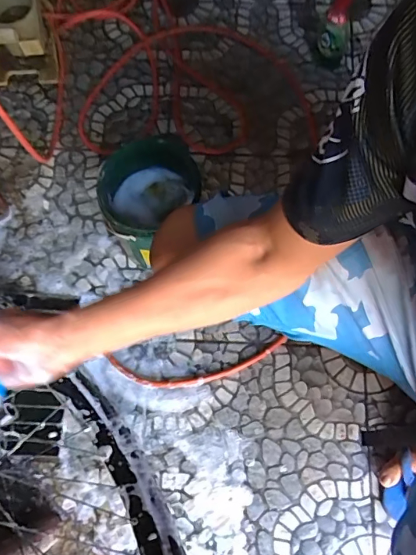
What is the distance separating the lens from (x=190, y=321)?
46.4 cm

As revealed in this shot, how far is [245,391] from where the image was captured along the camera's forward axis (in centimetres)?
79.6

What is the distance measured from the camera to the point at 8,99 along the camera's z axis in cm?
99.3

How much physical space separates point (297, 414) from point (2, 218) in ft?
2.277

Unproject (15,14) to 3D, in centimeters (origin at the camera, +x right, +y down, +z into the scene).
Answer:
(-41.3, -56.4, 99.7)

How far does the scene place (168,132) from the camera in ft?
3.222

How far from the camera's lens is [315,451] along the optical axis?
2.486ft

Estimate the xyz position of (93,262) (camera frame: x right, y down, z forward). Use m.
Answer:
(-0.226, -0.029, 0.887)

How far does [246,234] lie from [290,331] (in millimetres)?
194

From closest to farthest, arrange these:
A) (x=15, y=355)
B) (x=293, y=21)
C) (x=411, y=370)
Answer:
(x=15, y=355) → (x=411, y=370) → (x=293, y=21)

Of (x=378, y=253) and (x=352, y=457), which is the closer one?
(x=378, y=253)

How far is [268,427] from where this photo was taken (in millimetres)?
775

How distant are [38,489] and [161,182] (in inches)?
22.90

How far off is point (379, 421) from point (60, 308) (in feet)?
2.059

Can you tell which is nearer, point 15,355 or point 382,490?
point 15,355

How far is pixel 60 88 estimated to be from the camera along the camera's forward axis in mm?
1018

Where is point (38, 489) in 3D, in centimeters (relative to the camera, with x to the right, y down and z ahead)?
(-28.8, 36.1, 74.2)

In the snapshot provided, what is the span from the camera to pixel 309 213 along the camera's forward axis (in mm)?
361

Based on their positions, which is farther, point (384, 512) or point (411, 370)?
point (384, 512)

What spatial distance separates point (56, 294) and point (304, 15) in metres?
0.821

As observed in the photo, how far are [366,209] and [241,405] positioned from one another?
0.536m

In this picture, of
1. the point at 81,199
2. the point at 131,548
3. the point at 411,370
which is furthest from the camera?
the point at 81,199

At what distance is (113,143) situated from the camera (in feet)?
3.188
